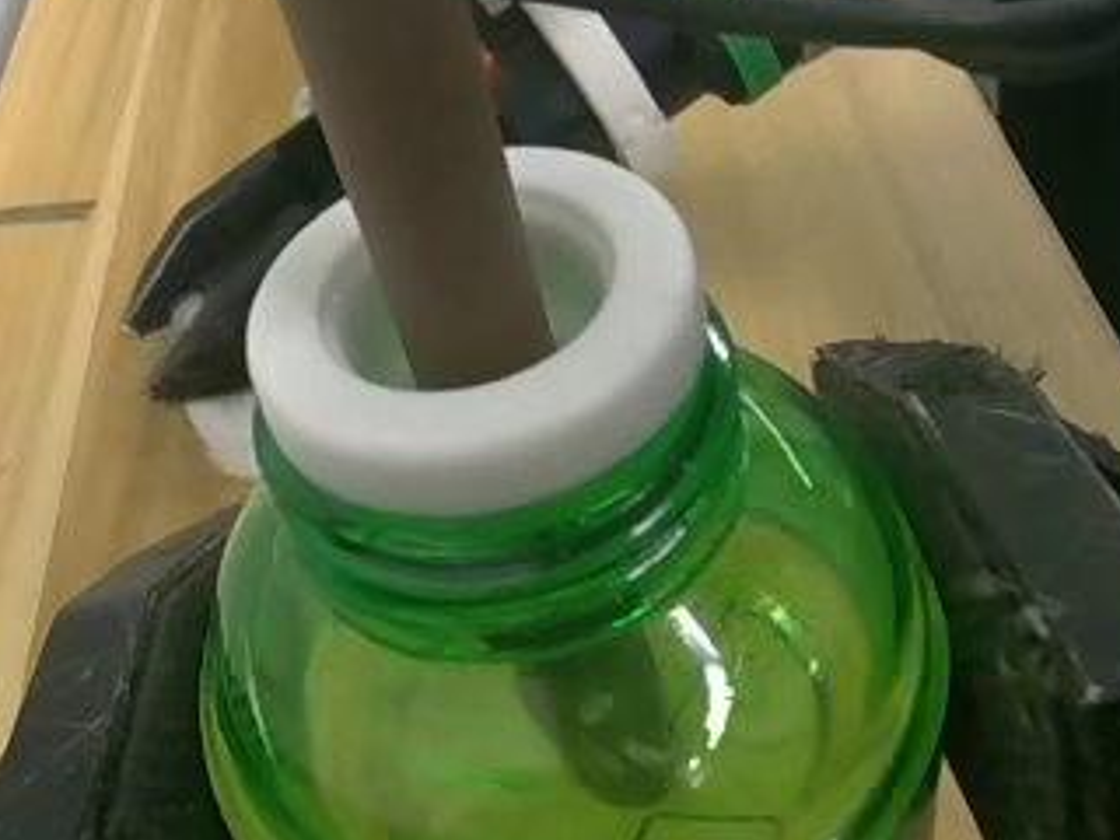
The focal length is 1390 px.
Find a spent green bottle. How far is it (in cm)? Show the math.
Pixel: (579, 659)
Opposite edges: (218, 610), (936, 610)
Size in pixels = 936 - 218 = 718 px
True size ≈ 4.0 cm
Distance = focal length · true size / size in pixels = 1390 · 4.0 / 718 = 7.7 cm
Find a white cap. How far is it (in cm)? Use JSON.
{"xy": [386, 446], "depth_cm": 6.4}
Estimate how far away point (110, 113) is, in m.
0.413
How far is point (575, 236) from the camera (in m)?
0.074
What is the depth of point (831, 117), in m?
0.349
